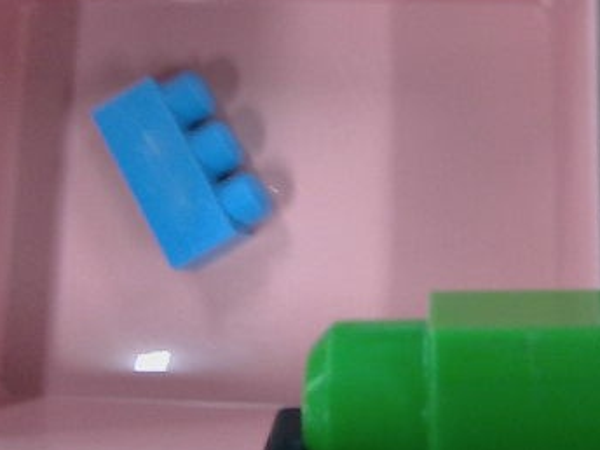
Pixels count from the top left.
* **the light-blue block located at x=177, y=157_width:** 59 mm
* **the light-blue block located at x=177, y=157 len:** 98 mm
* **range to the pink box located at x=398, y=56:** 453 mm
